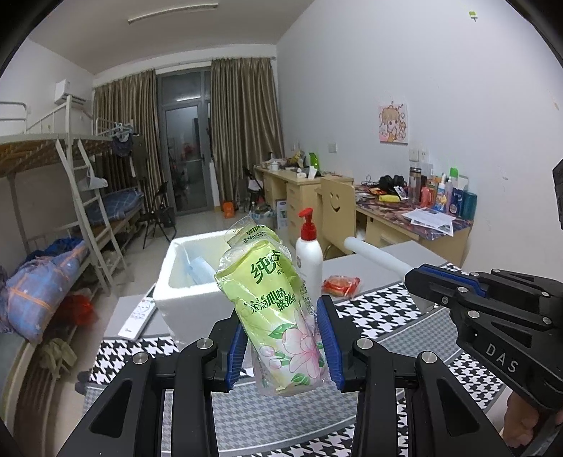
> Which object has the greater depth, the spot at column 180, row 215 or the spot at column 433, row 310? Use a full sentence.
Of the two, the spot at column 180, row 215 and the spot at column 433, row 310, the farther is the spot at column 180, row 215.
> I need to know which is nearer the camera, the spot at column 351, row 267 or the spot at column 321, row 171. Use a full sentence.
Between the spot at column 351, row 267 and the spot at column 321, row 171, the lens is nearest to the spot at column 351, row 267.
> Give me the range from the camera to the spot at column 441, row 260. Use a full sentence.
The spot at column 441, row 260 is at a depth of 549 mm.
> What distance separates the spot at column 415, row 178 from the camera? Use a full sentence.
The depth of the spot at column 415, row 178 is 1124 mm.
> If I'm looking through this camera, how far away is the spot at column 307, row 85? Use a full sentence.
The depth of the spot at column 307, row 85 is 2477 mm.
